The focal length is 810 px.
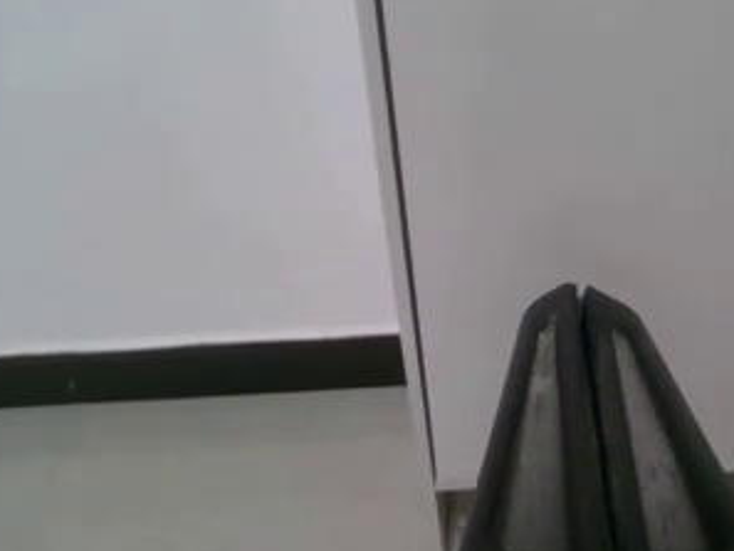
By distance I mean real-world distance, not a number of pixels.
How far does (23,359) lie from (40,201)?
6.26 inches

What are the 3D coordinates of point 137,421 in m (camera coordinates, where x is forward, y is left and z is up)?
(0.764, 0.204, -0.133)

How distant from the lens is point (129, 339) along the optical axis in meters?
0.752

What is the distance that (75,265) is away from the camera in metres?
0.717

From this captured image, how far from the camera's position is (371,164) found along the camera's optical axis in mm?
645

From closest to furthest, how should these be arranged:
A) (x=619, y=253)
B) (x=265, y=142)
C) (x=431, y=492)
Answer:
(x=619, y=253) → (x=431, y=492) → (x=265, y=142)

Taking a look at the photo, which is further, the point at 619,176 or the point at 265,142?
the point at 265,142

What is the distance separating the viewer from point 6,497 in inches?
28.41

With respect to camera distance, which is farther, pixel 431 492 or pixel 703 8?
pixel 431 492

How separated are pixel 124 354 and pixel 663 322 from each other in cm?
49.2

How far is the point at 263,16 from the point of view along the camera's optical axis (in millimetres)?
595

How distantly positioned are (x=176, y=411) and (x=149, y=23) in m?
0.339

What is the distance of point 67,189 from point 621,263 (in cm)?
44.9

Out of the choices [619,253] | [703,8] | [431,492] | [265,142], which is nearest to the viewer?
[703,8]

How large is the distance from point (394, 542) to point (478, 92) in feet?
1.304

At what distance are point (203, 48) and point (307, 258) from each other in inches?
7.09

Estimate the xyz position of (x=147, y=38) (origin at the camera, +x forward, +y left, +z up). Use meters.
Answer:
(0.612, 0.149, 0.163)

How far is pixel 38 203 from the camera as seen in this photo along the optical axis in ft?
2.258

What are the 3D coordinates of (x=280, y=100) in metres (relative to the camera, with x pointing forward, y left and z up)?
(0.626, 0.060, 0.127)

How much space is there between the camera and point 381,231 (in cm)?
67.5

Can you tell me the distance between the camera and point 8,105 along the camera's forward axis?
647 mm

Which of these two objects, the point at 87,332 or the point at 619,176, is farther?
the point at 87,332

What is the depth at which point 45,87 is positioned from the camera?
63.8cm
